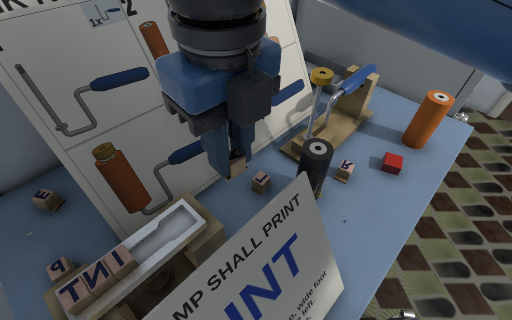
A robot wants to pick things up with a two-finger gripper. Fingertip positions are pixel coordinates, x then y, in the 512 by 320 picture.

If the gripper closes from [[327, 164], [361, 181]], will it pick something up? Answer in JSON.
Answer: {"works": true}

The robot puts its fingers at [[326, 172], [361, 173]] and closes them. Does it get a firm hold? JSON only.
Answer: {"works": false, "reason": "blocked"}

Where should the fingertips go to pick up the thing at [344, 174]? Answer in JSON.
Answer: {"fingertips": [[326, 165], [362, 182]]}

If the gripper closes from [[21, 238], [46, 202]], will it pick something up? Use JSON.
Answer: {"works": false, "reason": "finger_hits_object"}

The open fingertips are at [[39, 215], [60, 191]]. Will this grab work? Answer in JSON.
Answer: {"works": true}

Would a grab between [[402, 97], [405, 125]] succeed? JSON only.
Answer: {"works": false, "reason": "misses"}

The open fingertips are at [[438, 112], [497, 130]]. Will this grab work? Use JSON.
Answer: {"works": false, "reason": "finger_hits_object"}

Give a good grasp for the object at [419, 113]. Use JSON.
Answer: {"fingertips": [[412, 105], [451, 120]]}

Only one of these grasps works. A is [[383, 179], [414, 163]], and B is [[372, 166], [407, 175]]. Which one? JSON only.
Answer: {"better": "B", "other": "slips"}

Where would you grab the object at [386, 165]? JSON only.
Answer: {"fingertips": [[374, 161], [406, 170]]}

